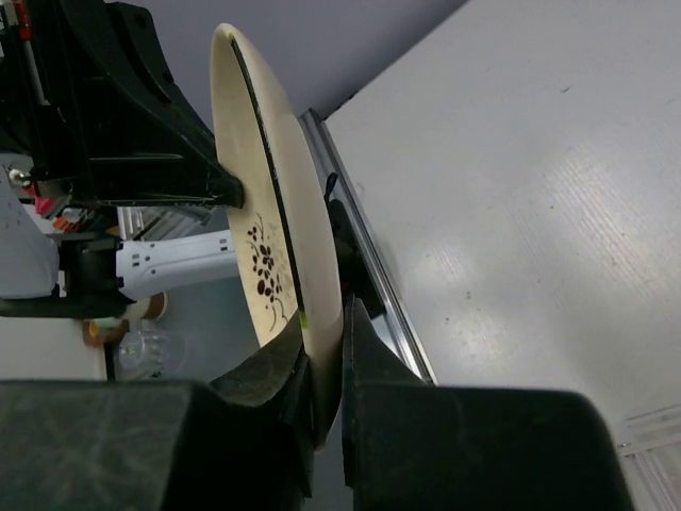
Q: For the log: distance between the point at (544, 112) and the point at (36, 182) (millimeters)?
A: 530
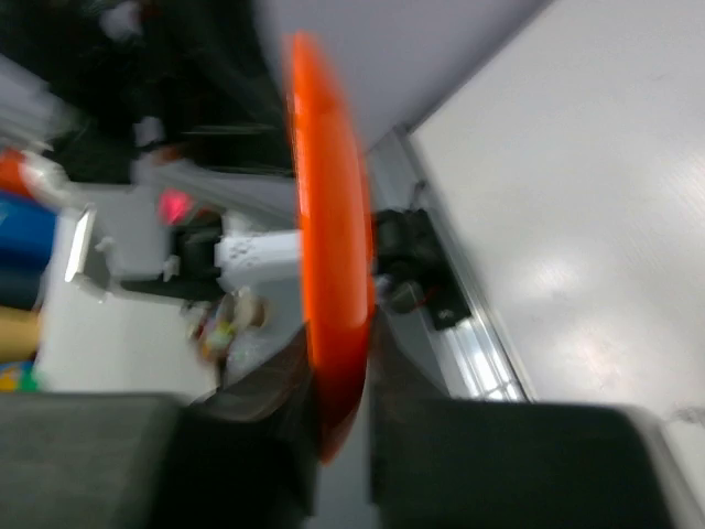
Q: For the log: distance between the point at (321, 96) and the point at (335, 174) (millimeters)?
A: 21
